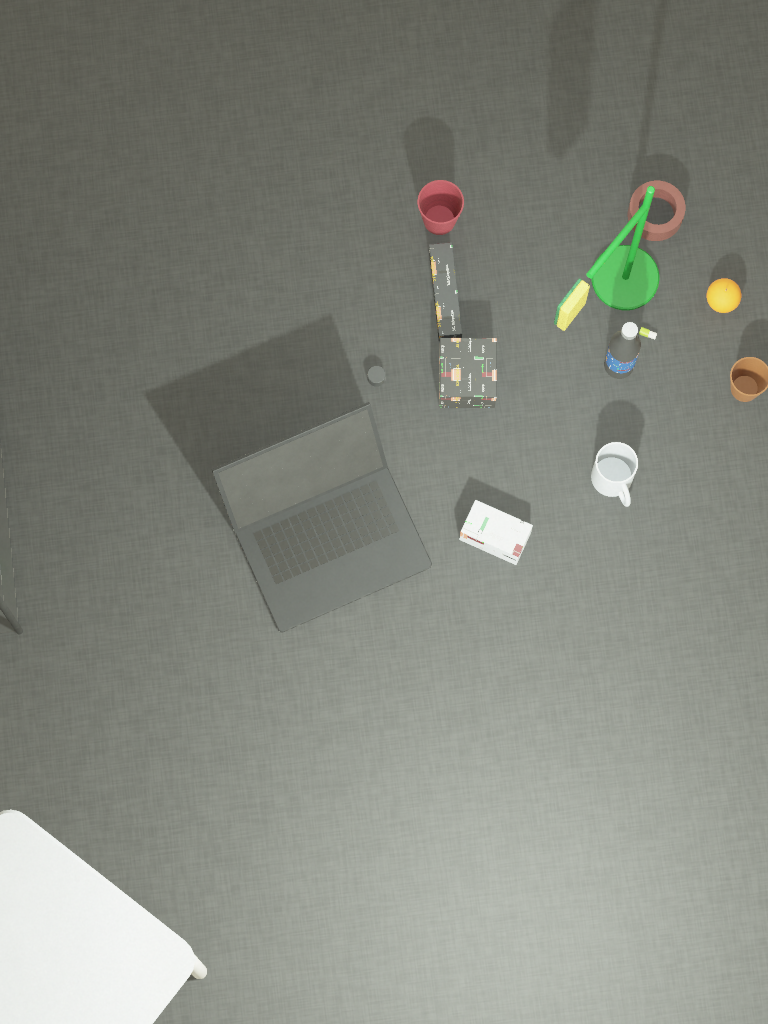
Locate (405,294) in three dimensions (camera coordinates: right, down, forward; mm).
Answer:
(43, -435, 5337)

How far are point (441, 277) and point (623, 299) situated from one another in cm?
36.6

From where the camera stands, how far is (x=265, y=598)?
517.9cm

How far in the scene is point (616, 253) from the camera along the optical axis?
534.4cm

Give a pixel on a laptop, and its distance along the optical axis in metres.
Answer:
(321, 518), 5.215 metres

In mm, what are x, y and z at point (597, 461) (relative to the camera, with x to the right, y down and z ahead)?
(418, -99, 5225)

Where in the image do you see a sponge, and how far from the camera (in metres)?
[571, 304], 4.922 metres

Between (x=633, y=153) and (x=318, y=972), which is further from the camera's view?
(x=633, y=153)

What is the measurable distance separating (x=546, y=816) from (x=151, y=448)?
1.058 metres

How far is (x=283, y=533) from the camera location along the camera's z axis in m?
5.208

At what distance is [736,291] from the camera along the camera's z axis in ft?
17.327

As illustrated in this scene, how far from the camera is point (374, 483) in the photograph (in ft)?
17.166

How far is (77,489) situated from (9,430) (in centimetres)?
18.2

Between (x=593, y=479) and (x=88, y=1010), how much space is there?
1456 millimetres

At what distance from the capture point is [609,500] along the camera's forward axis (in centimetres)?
524.0

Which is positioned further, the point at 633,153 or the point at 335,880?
the point at 633,153

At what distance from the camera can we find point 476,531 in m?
5.149

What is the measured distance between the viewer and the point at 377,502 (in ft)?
17.137
